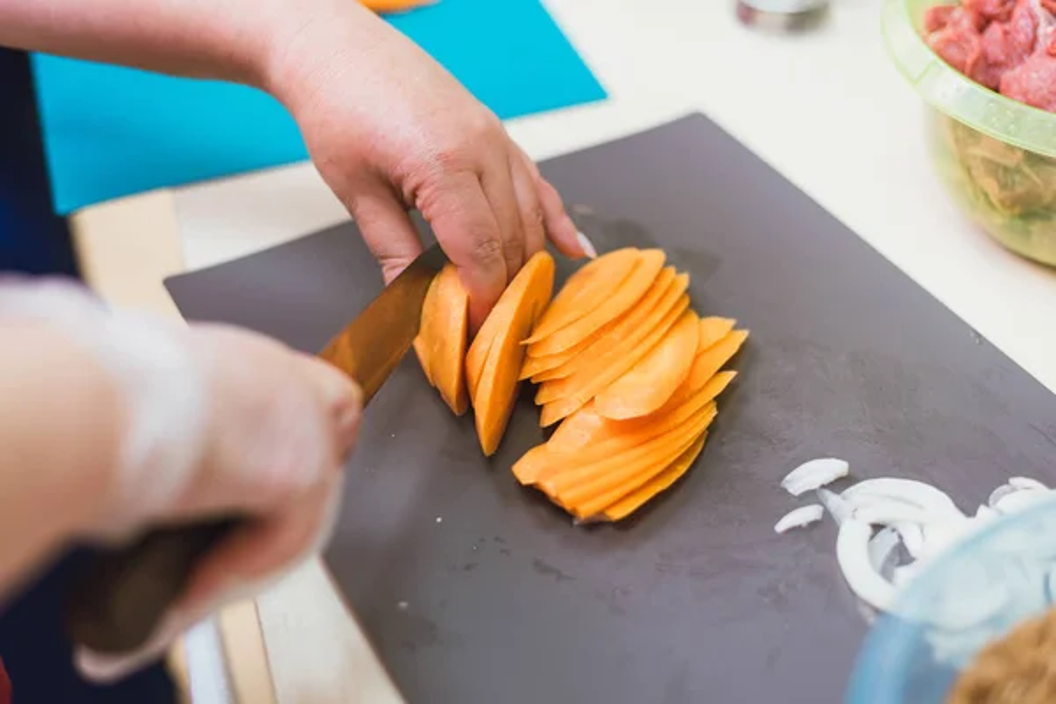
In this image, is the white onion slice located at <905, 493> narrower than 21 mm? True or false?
true

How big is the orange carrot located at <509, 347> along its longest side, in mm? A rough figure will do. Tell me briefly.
I'd guess 106 mm.

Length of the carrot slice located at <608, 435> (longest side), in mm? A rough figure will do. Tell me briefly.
118 mm, roughly.

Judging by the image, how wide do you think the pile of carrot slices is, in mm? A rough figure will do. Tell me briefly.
Looks like 132 mm.

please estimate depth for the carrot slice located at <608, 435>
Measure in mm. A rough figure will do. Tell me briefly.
726 mm or so.

